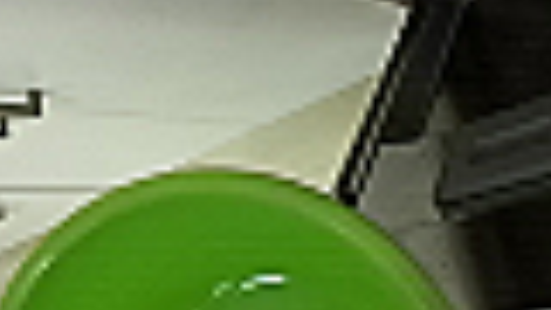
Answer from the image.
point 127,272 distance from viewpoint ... 207 mm
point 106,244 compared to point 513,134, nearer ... Point 106,244
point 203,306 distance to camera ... 217 mm
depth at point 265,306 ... 201 mm
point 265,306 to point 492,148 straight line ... 276 mm
